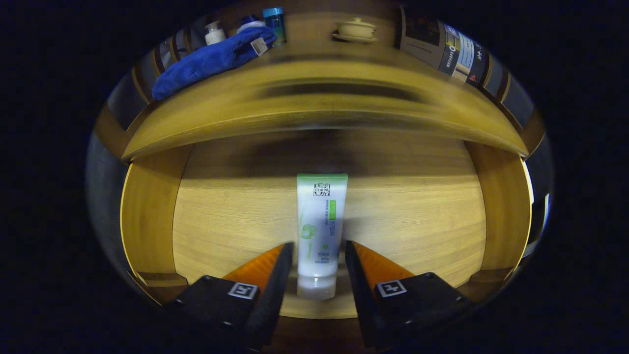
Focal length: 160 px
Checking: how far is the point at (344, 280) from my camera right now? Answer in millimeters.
About 145 mm
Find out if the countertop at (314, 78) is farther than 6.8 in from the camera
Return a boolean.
False
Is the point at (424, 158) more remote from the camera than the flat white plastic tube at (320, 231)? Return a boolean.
True
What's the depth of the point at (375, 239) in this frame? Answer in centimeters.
About 16.0 cm
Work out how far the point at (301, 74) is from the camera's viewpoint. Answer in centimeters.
About 10.3 cm
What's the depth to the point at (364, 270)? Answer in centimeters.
About 9.2 cm
